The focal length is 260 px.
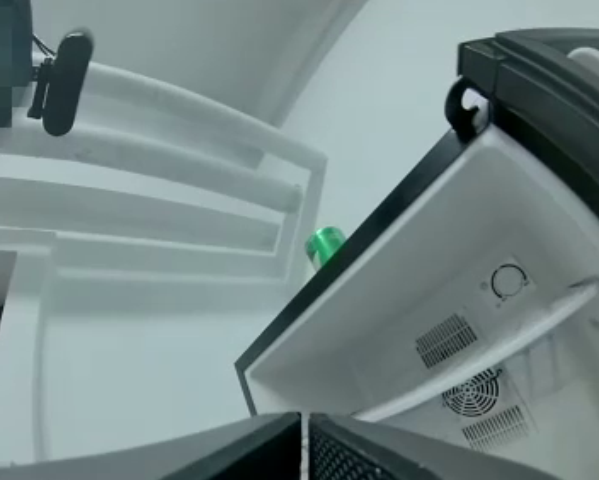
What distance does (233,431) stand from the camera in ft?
0.238

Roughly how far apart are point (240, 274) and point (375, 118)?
832mm

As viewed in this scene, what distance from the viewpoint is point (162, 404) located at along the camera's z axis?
55.5 cm

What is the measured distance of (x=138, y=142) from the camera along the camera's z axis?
768mm

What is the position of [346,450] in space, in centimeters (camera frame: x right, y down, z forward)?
(1.5, 6.7, 6.5)

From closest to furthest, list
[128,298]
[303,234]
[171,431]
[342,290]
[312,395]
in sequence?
1. [342,290]
2. [312,395]
3. [171,431]
4. [128,298]
5. [303,234]

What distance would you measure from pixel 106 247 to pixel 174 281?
28.9 centimetres

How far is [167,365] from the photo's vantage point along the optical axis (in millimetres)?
647

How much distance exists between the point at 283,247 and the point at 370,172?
1.859 feet

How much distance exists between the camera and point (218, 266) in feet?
3.488

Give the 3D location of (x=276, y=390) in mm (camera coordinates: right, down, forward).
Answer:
(-34, 206, 314)

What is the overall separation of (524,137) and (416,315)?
297 millimetres

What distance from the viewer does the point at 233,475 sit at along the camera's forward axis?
54 mm

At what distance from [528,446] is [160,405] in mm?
787

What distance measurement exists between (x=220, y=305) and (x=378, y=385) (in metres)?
0.687

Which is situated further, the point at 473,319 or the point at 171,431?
the point at 171,431

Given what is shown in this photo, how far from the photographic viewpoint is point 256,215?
121.9 cm

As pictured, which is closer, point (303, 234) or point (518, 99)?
point (518, 99)

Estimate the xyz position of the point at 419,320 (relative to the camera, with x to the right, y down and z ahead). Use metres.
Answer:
(0.182, 0.117, 0.350)

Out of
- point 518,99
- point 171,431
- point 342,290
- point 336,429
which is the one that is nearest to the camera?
point 336,429

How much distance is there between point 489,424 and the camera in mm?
233

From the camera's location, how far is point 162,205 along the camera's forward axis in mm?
961

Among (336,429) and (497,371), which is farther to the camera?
(497,371)
